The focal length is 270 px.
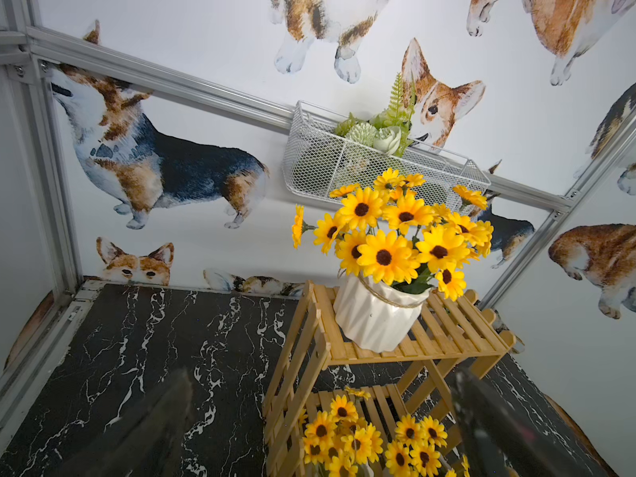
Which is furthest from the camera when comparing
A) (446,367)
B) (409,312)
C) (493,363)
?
(446,367)

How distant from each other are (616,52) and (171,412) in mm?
937

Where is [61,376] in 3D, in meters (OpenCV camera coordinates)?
(-0.405, 0.204, 0.432)

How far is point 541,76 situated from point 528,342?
0.707m

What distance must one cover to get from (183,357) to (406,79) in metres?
0.657

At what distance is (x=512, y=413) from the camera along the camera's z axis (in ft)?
0.239

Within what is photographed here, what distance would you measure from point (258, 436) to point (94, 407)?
25.3cm

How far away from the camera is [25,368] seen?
1.475ft

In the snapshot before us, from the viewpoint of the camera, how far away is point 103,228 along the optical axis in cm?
54.7

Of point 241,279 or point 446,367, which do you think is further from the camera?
point 241,279

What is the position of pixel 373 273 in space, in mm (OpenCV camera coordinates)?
(40, 23, 191)

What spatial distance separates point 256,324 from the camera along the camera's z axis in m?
0.620

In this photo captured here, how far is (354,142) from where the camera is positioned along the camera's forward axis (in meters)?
0.412

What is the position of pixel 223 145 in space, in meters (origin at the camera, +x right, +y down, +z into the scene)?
(-0.178, -0.167, 0.507)

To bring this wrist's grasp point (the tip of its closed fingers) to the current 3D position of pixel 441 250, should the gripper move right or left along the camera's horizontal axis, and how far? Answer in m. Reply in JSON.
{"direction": "right", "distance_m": 0.096}

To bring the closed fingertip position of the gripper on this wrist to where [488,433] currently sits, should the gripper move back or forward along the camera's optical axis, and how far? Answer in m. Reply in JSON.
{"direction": "back", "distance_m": 0.017}

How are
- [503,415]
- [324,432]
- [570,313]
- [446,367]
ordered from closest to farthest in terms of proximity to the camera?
[503,415] < [324,432] < [446,367] < [570,313]

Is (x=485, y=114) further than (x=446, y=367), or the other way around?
(x=485, y=114)

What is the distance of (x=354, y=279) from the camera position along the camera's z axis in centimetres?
28.8

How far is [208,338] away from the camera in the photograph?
557mm

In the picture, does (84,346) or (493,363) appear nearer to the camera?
(493,363)

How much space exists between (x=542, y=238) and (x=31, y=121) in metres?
1.198

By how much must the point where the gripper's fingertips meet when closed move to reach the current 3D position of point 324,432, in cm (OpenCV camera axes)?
(0.7, 16.7, 22.5)

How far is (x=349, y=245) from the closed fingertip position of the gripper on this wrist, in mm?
150

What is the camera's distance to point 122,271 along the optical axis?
0.608 m

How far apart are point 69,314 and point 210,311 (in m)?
0.252

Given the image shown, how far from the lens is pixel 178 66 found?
426 millimetres
